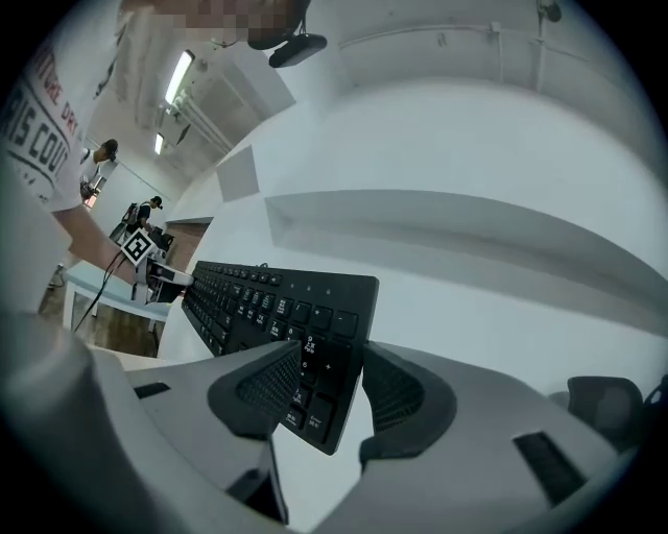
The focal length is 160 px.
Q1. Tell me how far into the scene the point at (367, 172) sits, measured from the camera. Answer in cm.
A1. Its depth is about 41.1 cm.

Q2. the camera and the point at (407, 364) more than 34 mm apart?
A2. Yes

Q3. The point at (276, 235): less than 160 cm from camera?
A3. Yes

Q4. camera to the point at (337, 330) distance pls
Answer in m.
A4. Roughly 0.105 m.

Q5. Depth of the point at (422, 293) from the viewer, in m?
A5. Its depth is about 0.390 m.

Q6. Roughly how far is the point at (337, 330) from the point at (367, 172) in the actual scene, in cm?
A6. Estimated: 44.5 cm.

